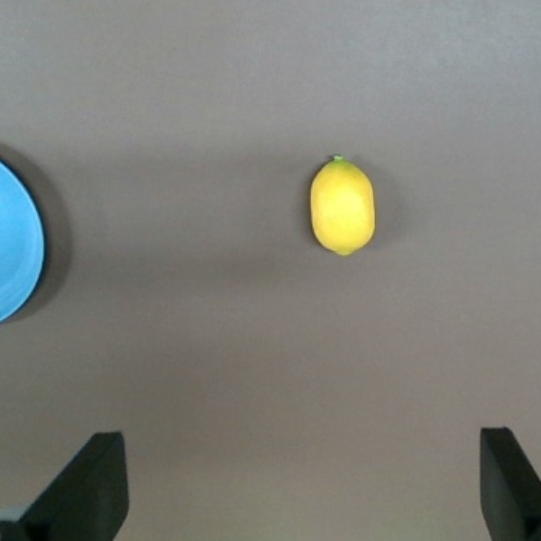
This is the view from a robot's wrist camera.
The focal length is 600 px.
Right or left: which way to slide the gripper toward the lemon?
right

Would the lemon remain out ahead of the end effector after it moves 700 millimetres forward? Return a boolean.
false

To aim at the lemon, must I shift up or down in what my camera sees?
up

